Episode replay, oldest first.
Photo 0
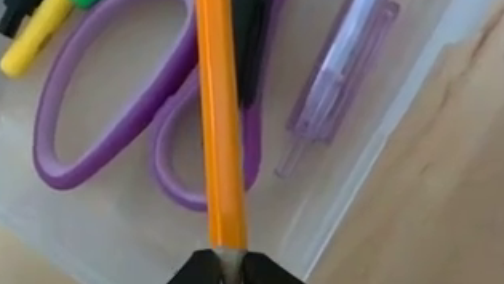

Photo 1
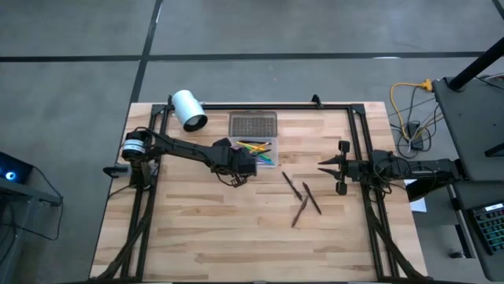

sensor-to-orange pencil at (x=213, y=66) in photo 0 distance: 12 cm
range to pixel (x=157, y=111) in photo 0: 16 cm
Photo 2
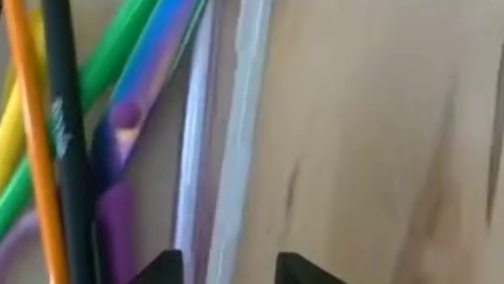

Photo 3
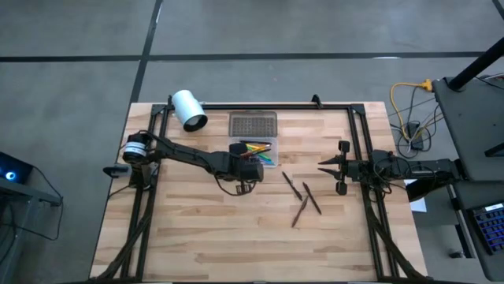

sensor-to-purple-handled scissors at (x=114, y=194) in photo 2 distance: 17 cm
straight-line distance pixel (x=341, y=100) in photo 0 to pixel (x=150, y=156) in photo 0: 6 cm
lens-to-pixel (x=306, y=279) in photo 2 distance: 9 cm
